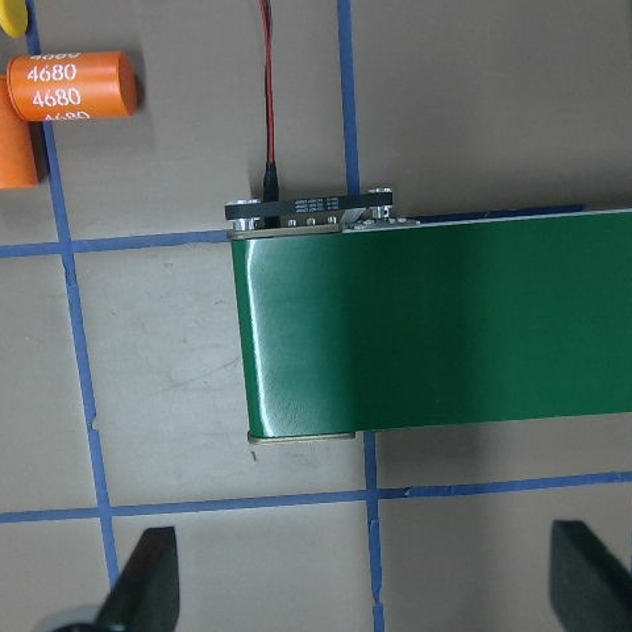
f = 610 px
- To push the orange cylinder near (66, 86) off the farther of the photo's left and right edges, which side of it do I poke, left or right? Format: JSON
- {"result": "left"}
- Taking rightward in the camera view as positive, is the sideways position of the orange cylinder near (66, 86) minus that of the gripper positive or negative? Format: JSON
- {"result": "negative"}
